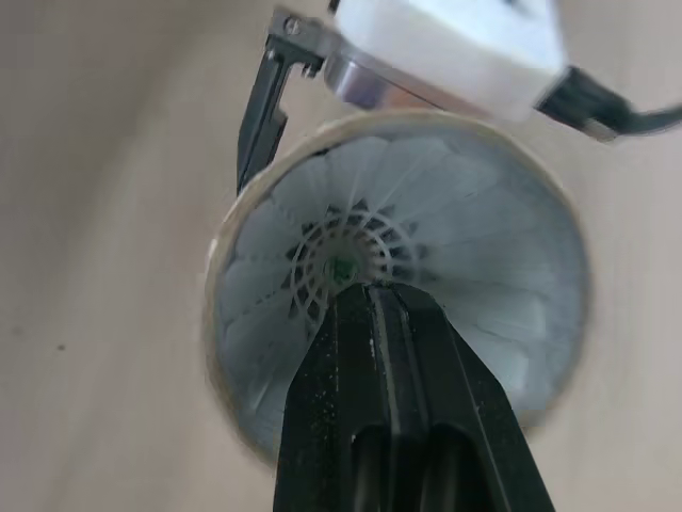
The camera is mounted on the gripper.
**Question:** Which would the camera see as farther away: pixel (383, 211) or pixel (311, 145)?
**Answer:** pixel (383, 211)

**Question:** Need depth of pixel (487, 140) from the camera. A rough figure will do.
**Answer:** roughly 9 centimeters

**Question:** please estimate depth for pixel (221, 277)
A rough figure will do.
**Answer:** roughly 8 centimeters

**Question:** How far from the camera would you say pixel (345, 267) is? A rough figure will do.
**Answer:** roughly 12 centimeters

